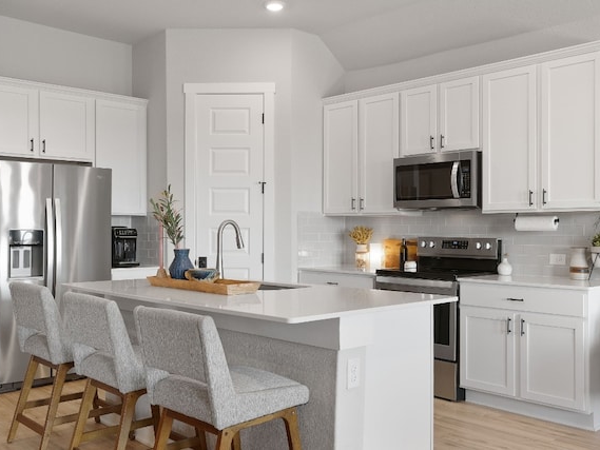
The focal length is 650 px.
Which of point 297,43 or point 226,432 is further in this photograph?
point 297,43

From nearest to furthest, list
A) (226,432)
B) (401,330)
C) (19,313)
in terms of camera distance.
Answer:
1. (226,432)
2. (401,330)
3. (19,313)

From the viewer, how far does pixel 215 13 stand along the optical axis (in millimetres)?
5289

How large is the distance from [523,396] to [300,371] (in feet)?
6.82

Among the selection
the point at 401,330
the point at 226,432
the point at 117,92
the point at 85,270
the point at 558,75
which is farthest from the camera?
the point at 117,92

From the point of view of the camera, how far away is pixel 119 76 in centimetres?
615

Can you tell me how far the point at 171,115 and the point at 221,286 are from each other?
3.01 meters

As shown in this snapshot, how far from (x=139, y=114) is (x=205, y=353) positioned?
4117 millimetres

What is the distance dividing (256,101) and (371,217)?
146cm

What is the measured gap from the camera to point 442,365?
4650 mm

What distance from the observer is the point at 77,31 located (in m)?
5.84

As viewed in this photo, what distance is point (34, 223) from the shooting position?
16.2 feet

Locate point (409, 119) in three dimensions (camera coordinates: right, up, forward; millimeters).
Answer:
(870, 836, 5167)

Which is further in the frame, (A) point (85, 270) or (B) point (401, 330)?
(A) point (85, 270)

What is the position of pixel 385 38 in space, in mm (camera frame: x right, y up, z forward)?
(717, 1567, 5473)

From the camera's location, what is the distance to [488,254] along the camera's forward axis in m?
4.92

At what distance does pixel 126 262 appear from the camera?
573cm

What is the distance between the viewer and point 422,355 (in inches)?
119

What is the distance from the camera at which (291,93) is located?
5.61m

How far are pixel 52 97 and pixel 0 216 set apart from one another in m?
1.17

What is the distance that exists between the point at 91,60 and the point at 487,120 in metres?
3.59

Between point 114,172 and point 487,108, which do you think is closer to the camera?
point 487,108

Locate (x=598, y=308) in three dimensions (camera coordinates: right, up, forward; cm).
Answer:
(183, -51, 398)
